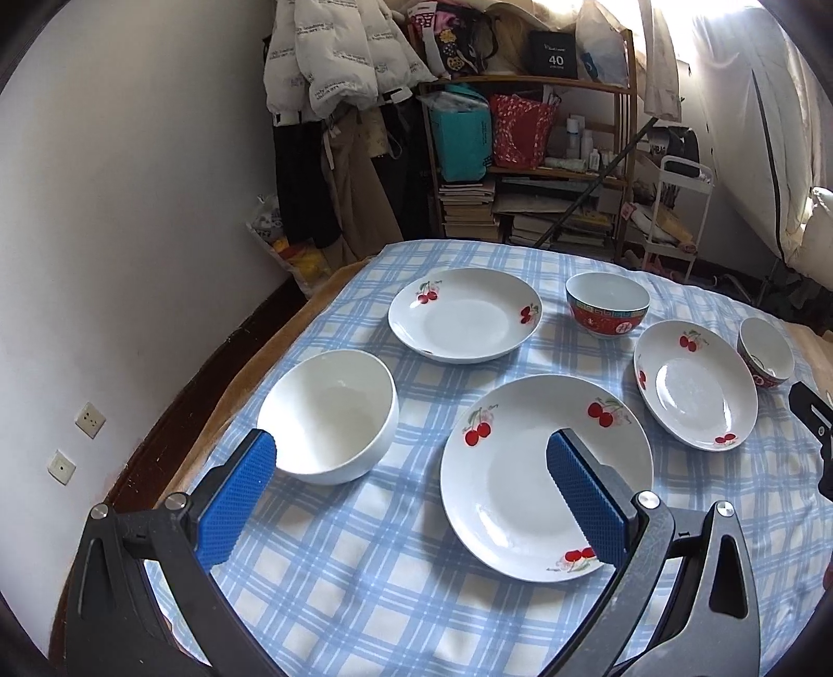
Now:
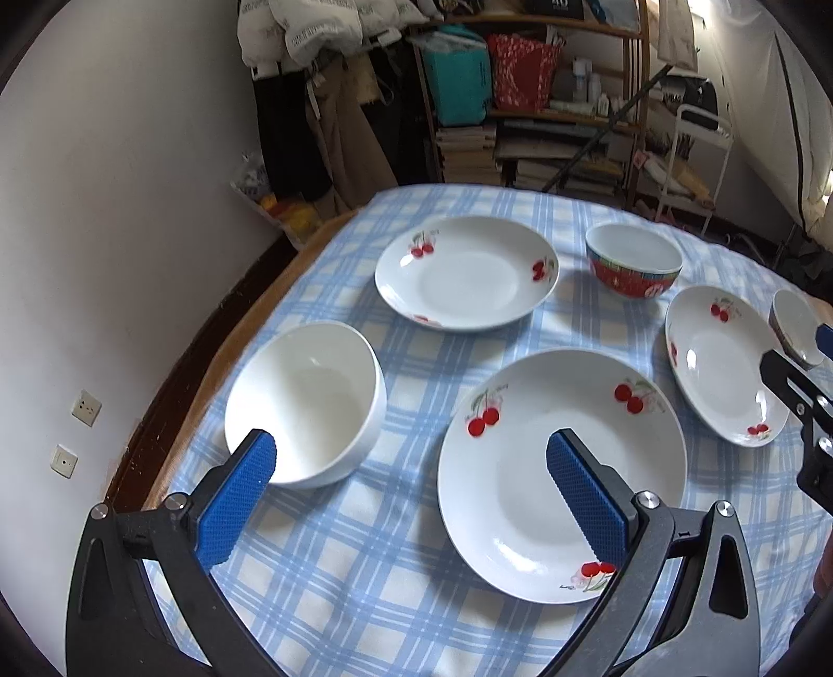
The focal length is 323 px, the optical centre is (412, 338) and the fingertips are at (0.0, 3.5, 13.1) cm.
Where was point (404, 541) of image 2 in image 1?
[411, 531]
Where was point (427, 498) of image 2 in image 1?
[430, 495]
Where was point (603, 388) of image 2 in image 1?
[578, 406]
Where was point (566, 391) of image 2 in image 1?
[547, 409]
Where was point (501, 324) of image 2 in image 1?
[493, 356]
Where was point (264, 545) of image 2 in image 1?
[282, 538]
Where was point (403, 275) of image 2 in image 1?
[412, 316]
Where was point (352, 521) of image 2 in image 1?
[364, 515]
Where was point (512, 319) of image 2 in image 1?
[502, 353]
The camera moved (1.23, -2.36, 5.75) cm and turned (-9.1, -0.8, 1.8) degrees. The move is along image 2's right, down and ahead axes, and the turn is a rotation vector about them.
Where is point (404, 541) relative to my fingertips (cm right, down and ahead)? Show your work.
Same point in image 1: (411, 531)
Lens distortion: noticeable, but triangulation still works here
Without the rotation = (411, 531) rotated by (9.1, 0.8, -1.8) degrees = (420, 467)
Disparity in y = 467 − 541 = -74 px
Pixels from centre = 467 − 338 = 129 px
Depth = (focal length × move down − pixels from centre × move ahead) ÷ disparity = (323 × (-2.36) − 129 × 5.75) ÷ (-74) = (-762.28 − 741.75) ÷ (-74) = -1504.03 ÷ (-74) = 20.3 cm
Right of the camera ≈ -0.6 cm
Down from the camera ≈ 14.9 cm
From the fingertips = (right, down, depth) − fingertips = (-0.6, 14.9, 20.3) − (0.0, 3.5, 13.1) = (-0.6, 11.4, 7.2) cm
Is that point where the fingertips would close? no
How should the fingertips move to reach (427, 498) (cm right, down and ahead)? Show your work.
Same point in image 1: (430, 495)
Lens distortion: small
Without the rotation = (430, 495) rotated by (9.1, 0.8, -1.8) degrees = (437, 435)
Disparity in y = 435 − 498 = -63 px
Pixels from centre = 435 − 338 = 97 px
Depth = (focal length × move down − pixels from centre × move ahead) ÷ disparity = (323 × (-2.36) − 97 × 5.75) ÷ (-63) = (-762.28 − 557.75) ÷ (-63) = -1320.03 ÷ (-63) = 21.0 cm
Right of the camera ≈ 1.0 cm
Down from the camera ≈ 11.4 cm
From the fingertips = (right, down, depth) − fingertips = (1.0, 11.4, 21.0) − (0.0, 3.5, 13.1) = (1.0, 7.9, 7.9) cm
Is that point where the fingertips would close? no
